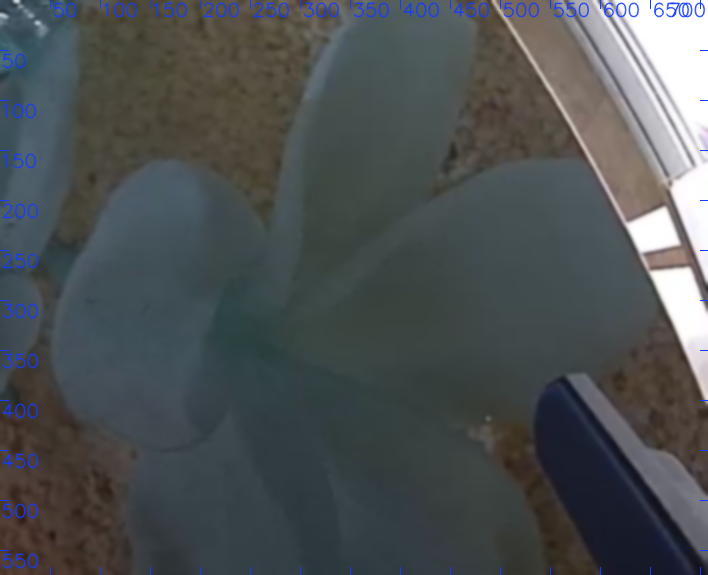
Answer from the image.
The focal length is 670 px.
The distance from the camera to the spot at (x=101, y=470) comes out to 209 millimeters.
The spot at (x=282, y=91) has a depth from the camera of 199 millimeters.
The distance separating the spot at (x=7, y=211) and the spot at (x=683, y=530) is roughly 222 millimeters.
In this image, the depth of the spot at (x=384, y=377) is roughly 197 millimeters.
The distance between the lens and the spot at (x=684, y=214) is 415 millimeters.
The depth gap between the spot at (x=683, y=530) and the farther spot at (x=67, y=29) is 133 millimeters.
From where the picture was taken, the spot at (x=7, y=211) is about 212 millimeters away.
